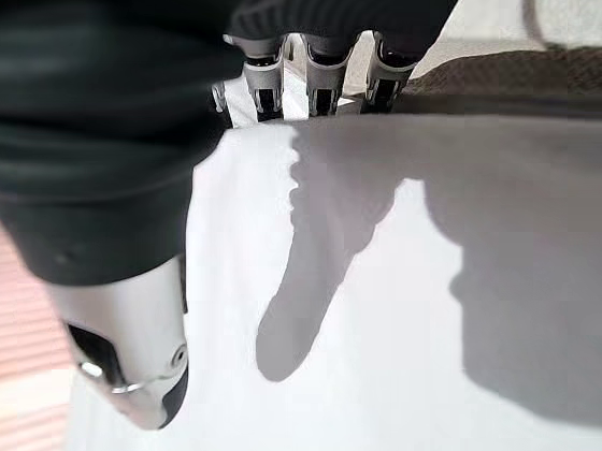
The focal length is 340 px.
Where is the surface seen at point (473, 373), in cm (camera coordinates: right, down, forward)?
(5.6, 4.8, 11.6)

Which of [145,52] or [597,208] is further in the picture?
[597,208]

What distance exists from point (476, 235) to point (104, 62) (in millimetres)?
124

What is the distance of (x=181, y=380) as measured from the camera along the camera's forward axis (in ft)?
0.275

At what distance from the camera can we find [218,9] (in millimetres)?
52

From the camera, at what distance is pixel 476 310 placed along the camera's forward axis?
121mm

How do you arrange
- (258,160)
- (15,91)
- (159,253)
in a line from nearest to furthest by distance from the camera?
(15,91) → (159,253) → (258,160)

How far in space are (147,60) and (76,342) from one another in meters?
0.056

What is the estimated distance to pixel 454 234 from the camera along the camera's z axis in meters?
0.127

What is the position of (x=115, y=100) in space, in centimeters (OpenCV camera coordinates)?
(-2.6, -1.7, 4.6)

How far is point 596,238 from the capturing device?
124 millimetres

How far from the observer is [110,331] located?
65mm

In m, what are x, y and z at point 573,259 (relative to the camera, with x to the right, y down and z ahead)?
(0.092, 0.012, 0.124)

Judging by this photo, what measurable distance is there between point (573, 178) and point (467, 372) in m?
0.080

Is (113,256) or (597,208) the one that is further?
(597,208)

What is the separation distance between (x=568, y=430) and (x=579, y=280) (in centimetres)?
4.7

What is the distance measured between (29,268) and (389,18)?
0.295ft

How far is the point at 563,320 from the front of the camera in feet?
0.384

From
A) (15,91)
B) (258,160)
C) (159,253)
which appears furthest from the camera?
(258,160)

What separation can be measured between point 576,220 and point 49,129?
15.6 centimetres

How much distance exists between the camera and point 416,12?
79mm

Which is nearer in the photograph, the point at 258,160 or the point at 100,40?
the point at 100,40

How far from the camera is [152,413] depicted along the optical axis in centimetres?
8.2
